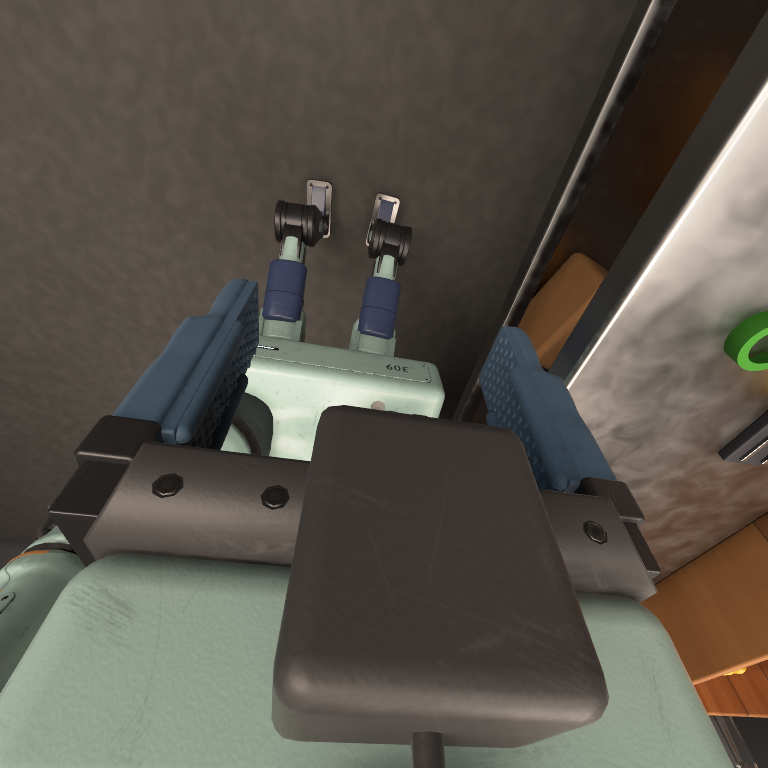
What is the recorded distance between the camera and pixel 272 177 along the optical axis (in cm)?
111.2

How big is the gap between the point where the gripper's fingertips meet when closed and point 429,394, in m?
0.40

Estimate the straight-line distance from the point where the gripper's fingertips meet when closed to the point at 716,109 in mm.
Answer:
377

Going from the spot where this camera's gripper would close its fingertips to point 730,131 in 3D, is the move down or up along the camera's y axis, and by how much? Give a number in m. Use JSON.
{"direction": "up", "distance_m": 0.177}

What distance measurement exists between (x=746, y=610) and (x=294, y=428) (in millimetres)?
818

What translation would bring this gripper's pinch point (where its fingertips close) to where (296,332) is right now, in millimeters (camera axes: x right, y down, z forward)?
(-162, -76, 566)

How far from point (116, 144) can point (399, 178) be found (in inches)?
30.90

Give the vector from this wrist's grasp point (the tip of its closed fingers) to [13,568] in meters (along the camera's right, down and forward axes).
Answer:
(-0.289, 0.166, 0.146)

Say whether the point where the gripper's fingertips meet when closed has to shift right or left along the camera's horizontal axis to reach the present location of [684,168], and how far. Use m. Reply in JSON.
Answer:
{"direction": "right", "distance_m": 0.266}

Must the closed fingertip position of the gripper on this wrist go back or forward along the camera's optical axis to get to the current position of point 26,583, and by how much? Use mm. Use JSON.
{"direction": "forward", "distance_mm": 131}

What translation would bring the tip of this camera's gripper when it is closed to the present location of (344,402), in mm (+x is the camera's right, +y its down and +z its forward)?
(-54, 47, 392)

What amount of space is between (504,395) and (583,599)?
0.278ft

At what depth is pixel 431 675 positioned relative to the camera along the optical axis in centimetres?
3.4

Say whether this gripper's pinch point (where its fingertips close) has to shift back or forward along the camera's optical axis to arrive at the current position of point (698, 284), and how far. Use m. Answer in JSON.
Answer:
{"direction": "forward", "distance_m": 0.223}

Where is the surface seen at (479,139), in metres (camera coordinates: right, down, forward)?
(0.261, -0.668, 1.051)

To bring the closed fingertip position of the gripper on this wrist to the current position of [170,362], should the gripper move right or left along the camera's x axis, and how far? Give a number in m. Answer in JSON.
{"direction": "left", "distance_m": 0.054}

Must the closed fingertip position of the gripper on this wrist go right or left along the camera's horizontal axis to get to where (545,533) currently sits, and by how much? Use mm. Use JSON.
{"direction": "right", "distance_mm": 22}

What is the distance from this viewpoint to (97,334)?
1.46m

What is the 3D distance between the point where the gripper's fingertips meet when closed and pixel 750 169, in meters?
0.37

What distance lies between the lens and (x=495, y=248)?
49.11 inches
